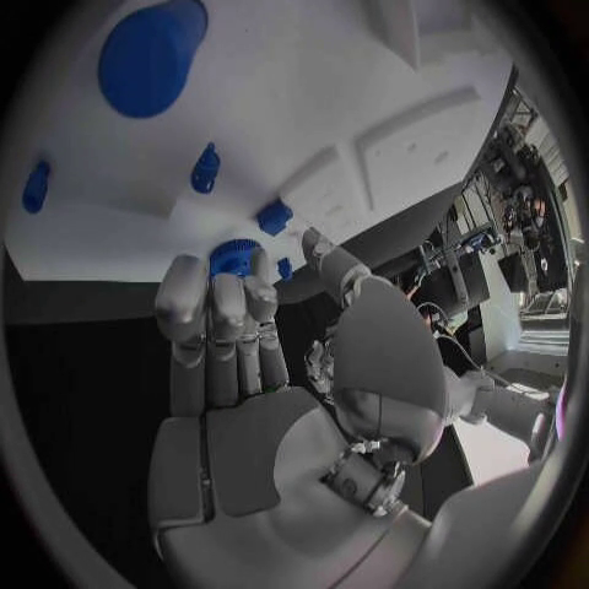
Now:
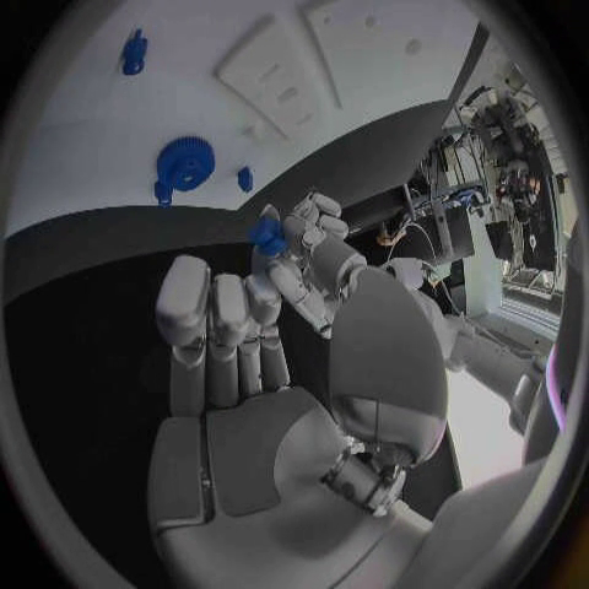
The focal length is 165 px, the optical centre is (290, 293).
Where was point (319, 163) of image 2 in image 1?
[348, 247]
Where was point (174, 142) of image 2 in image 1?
[228, 243]
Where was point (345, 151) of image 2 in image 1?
[371, 236]
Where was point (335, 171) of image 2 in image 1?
[361, 250]
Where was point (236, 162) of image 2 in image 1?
[279, 256]
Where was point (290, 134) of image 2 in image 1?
[329, 234]
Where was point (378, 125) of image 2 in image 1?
[402, 213]
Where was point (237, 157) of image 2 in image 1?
[280, 253]
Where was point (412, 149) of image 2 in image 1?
[430, 221]
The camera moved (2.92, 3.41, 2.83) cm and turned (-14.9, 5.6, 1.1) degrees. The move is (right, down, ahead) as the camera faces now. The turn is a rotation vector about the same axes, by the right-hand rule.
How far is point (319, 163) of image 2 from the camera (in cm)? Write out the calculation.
In image 1: (348, 247)
Lens distortion: too large to triangulate
Estimated depth ≈ 25.3 cm
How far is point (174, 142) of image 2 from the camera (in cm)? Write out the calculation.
In image 1: (228, 243)
Lens distortion: too large to triangulate
Estimated depth ≈ 10.4 cm
